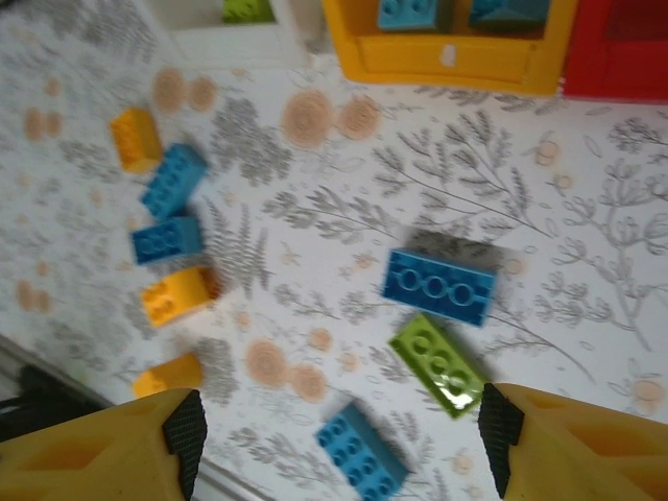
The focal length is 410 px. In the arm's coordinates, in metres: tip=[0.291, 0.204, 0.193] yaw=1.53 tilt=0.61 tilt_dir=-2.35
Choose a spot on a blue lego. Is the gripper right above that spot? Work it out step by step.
Blue lego: pixel (442, 287)
Where the gripper would land: (465, 299)
Error right in the picture ≈ -0.013 m
Error up in the picture ≈ 0.006 m
Picture right, in the arm's axes = (cos(yaw), sin(yaw)) = (cos(1.53), sin(1.53)) = (0.041, 0.999)
Picture up, in the arm's axes = (-sin(yaw), cos(yaw)) = (-0.999, 0.041)
Move = error right × picture right + error up × picture up = -0.013 × (0.041, 0.999) + 0.006 × (-0.999, 0.041) = (-0.007, -0.013) m
Goal = tip + move = (0.291, 0.204) + (-0.007, -0.013) = (0.284, 0.191) m
Length of the move = √((-0.007)² + (-0.013)²) = 0.015 m
Lined up (within 0.02 m)? 0.015 < 0.02, so yes
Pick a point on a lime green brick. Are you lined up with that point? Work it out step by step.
Lime green brick: pixel (451, 376)
Where the gripper would land: (465, 299)
Error right in the picture ≈ -0.010 m
Error up in the picture ≈ -0.050 m
Picture right, in the arm's axes = (cos(yaw), sin(yaw)) = (cos(1.53), sin(1.53)) = (0.041, 0.999)
Picture up, in the arm's axes = (-sin(yaw), cos(yaw)) = (-0.999, 0.041)
Move = error right × picture right + error up × picture up = -0.010 × (0.041, 0.999) + (-0.050) × (-0.999, 0.041) = (0.050, -0.012) m
Goal = tip + move = (0.291, 0.204) + (0.050, -0.012) = (0.341, 0.192) m
Length of the move = √(0.050² + (-0.012)²) = 0.051 m
Lined up (within 0.02 m)? 0.051 ≥ 0.02, so no
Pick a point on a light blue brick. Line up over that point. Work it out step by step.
Light blue brick: pixel (182, 169)
Where the gripper would land: (465, 299)
Error right in the picture ≈ -0.218 m
Error up in the picture ≈ 0.092 m
Picture right, in the arm's axes = (cos(yaw), sin(yaw)) = (cos(1.53), sin(1.53)) = (0.041, 0.999)
Picture up, in the arm's axes = (-sin(yaw), cos(yaw)) = (-0.999, 0.041)
Move = error right × picture right + error up × picture up = -0.218 × (0.041, 0.999) + 0.092 × (-0.999, 0.041) = (-0.101, -0.214) m
Goal = tip + move = (0.291, 0.204) + (-0.101, -0.214) = (0.190, -0.010) m
Length of the move = √((-0.101)² + (-0.214)²) = 0.237 m
Lined up before the move (within 0.02 m)? 0.237 ≥ 0.02, so no
